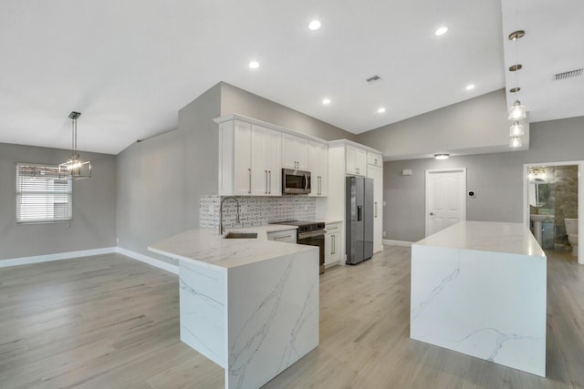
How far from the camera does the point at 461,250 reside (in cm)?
242

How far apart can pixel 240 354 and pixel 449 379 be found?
150 cm

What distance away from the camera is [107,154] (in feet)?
21.7

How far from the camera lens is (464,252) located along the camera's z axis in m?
2.40

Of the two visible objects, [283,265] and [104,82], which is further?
[104,82]

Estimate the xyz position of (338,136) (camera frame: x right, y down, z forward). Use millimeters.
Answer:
(1013, -1284, 6184)

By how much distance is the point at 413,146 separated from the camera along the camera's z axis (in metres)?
6.05

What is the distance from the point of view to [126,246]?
6352 millimetres

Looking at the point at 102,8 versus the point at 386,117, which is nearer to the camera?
the point at 102,8

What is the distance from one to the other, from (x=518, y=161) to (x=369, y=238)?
3.67m

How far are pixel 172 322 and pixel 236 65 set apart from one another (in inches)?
121

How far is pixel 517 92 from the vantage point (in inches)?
173

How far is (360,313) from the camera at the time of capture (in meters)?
3.11

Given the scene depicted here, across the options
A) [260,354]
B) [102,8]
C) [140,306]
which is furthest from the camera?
[140,306]

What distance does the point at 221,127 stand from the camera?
3.87 metres

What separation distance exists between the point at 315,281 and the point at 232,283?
886 millimetres

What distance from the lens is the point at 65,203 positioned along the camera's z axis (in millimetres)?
6098

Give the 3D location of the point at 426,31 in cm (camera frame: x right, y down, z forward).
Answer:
(154, -187, 322)

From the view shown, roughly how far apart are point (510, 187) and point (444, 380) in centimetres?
573

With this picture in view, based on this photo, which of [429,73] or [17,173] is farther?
[17,173]

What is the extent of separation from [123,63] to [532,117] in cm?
710

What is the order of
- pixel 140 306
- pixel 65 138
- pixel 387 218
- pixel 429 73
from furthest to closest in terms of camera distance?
pixel 387 218 > pixel 65 138 > pixel 429 73 > pixel 140 306

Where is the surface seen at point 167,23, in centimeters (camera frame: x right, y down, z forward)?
(-119, -164, 268)
